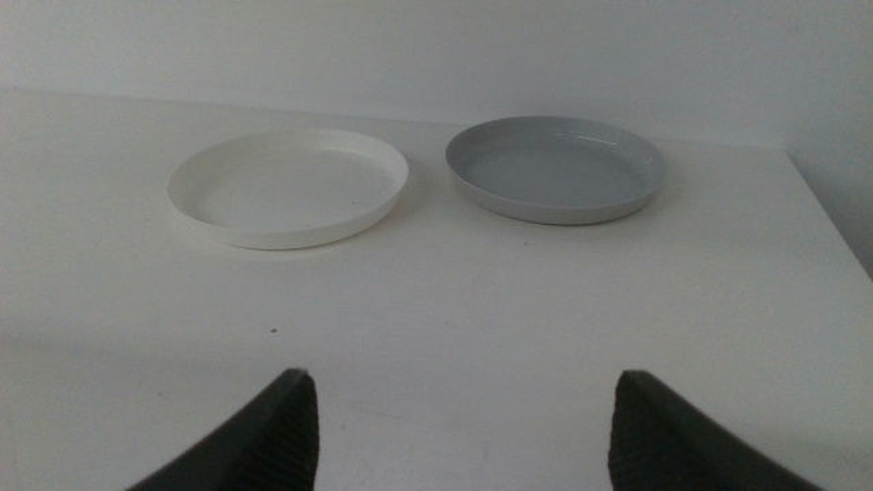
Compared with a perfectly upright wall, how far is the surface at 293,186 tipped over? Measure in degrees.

89

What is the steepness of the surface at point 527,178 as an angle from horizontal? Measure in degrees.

0

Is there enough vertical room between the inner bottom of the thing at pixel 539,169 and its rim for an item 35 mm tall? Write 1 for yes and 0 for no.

0

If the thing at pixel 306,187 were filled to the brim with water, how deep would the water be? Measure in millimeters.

14

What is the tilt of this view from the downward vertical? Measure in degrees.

57

